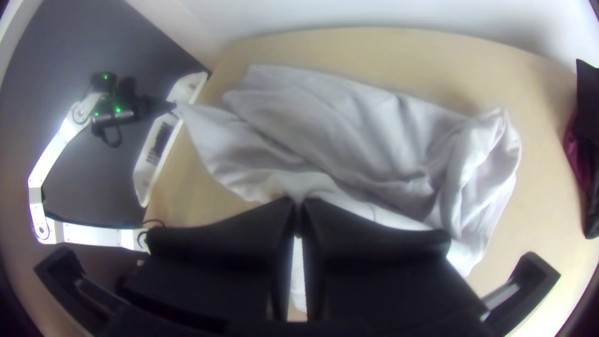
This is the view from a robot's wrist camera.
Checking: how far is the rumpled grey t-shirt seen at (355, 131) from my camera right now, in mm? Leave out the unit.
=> 299
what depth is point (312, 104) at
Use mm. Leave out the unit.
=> 356
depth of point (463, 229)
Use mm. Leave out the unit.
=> 178
